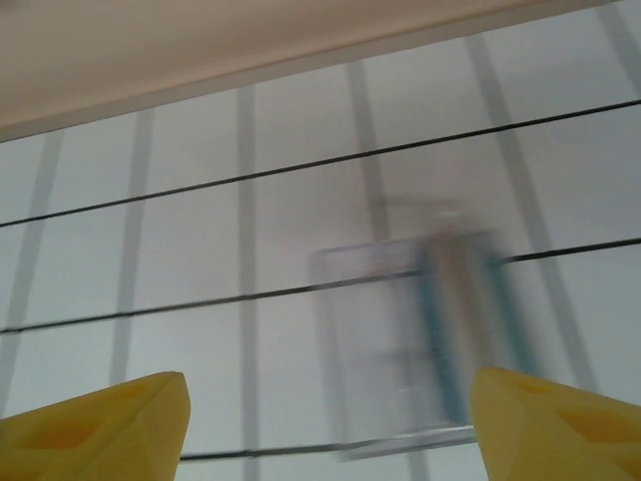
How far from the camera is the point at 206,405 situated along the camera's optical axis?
0.855 feet

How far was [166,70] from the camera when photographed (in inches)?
14.55

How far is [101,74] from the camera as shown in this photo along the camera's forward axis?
1.218 ft

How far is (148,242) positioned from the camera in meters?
0.318

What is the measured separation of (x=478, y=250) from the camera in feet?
0.855

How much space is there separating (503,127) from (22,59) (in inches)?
16.36

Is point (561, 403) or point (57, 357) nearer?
point (561, 403)

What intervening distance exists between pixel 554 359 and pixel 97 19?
42.0cm

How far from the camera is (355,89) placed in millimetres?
330

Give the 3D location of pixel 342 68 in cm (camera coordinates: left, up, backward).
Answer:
(-1.9, 15.2, -34.1)

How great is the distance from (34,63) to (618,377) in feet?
1.666

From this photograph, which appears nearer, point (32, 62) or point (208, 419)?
point (208, 419)

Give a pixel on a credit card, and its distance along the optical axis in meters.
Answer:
[469, 311], 0.248 meters

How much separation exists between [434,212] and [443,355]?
0.317 feet

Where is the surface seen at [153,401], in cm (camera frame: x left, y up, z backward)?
(3.3, -3.1, -7.7)

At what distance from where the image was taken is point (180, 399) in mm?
90

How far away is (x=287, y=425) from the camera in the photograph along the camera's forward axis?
24.6 cm

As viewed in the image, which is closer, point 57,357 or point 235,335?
point 235,335
